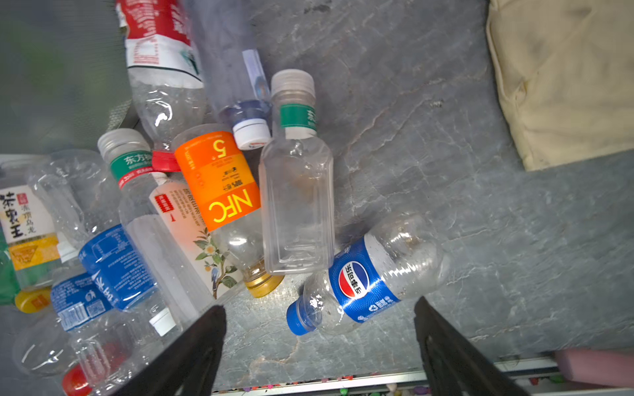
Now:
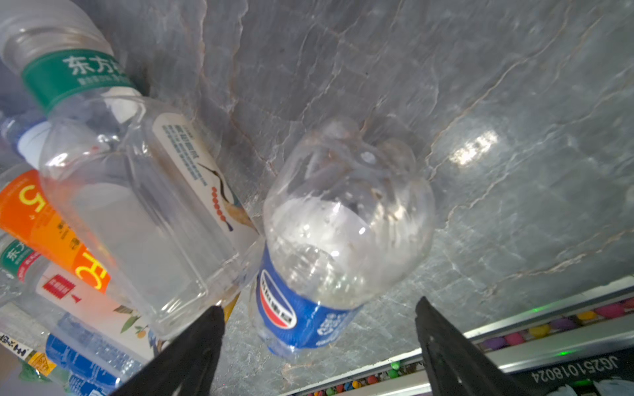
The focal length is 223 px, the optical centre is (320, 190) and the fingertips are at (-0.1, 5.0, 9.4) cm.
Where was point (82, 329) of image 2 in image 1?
[168, 243]
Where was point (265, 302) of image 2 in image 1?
[345, 278]
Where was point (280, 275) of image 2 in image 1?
[373, 263]
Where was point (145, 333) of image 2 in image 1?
[210, 269]
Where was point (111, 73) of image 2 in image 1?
[314, 122]
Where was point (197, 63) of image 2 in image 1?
[350, 141]
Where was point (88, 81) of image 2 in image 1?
[310, 124]
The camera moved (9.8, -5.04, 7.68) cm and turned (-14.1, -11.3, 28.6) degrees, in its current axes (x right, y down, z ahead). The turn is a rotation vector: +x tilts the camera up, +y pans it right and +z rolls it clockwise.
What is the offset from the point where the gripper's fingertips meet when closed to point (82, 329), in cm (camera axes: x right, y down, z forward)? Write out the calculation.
Match in image 1: (168, 243)
Lens distortion: small
With the camera's turn undone = (168, 243) rotated by (14.1, 11.3, -28.6) degrees = (254, 233)
Shift in x = 254 - 82 = 172 px
Pixels from centre = 254 - 320 = -66 px
Depth = (focal length * move right - pixels from centre * move ahead) / shift = (223 * 9.8 - (-66) * 7.68) / 172 = (2185.4 - (-506.88)) / 172 = 2692.28 / 172 = 15.7 cm
Right of the camera ≈ -16.8 cm
Down from the camera ≈ 9.2 cm
From the fingertips = (right, down, depth) - fingertips = (-16.8, 9.2, 15.7) - (-0.1, 5.0, 9.4) = (-16.7, 4.2, 6.3) cm
Between the fingers? no
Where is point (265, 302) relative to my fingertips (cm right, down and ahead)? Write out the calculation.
Match in image 1: (345, 278)
Lens distortion: small
With the camera's turn undone = (345, 278) rotated by (14.1, 11.3, -28.6) degrees = (413, 191)
Shift in x = 413 - 265 = 148 px
Pixels from centre = 413 - 320 = 93 px
Depth = (focal length * move right - pixels from centre * move ahead) / shift = (223 * 9.8 - 93 * 7.68) / 148 = (2185.4 - 714.24) / 148 = 1471.16 / 148 = 9.9 cm
Right of the camera ≈ -2.5 cm
Down from the camera ≈ 4.7 cm
From the fingertips = (right, down, depth) - fingertips = (-2.5, 4.7, 9.9) - (-0.1, 5.0, 9.4) = (-2.4, -0.3, 0.5) cm
Between the fingers? maybe
